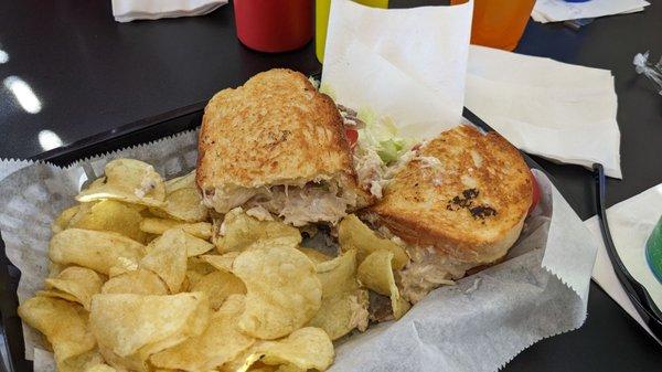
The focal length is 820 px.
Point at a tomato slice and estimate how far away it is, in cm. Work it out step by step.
Position in the image: (534, 193)
Endpoints: (530, 170), (534, 209)
Span in pixels = √((534 - 530)² + (209 - 170)²) = 39 px
Physical span ≈ 2.2 cm
Distance = focal length · physical span / span in pixels = 820 · 2.2 / 39 = 46.3 cm
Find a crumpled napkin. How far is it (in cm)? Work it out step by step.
Position in the image: (546, 106)
Endpoints: (467, 67), (619, 141)
Span in pixels = √((619 - 467)² + (141 - 67)²) = 169 px
Physical span ≈ 11.9 cm
Distance = focal length · physical span / span in pixels = 820 · 11.9 / 169 = 57.7 cm
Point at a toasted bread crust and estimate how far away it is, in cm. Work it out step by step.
Position in the image: (460, 197)
Endpoints: (377, 221), (530, 177)
Span in pixels = √((530 - 377)² + (221 - 177)²) = 159 px
Physical span ≈ 8.8 cm
Distance = focal length · physical span / span in pixels = 820 · 8.8 / 159 = 45.4 cm
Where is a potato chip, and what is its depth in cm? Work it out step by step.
Position in the image: (147, 320)
Endpoints: (89, 326), (209, 315)
Span in pixels = √((209 - 89)² + (326 - 315)²) = 121 px
Physical span ≈ 5.8 cm
Distance = focal length · physical span / span in pixels = 820 · 5.8 / 121 = 39.3 cm
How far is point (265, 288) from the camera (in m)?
0.42
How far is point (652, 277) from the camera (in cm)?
47.7
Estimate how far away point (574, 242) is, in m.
0.43
